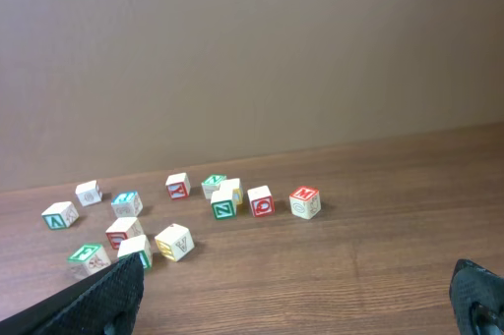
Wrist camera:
> Is the animal cube at (174, 240) narrower than a width of 0.081 m? Reply YES or NO.
YES.
> Taking the animal cube at (174, 240) as reference, does the bee-and-Y cube at (60, 215) lie to the right or left of it in the picture?
left
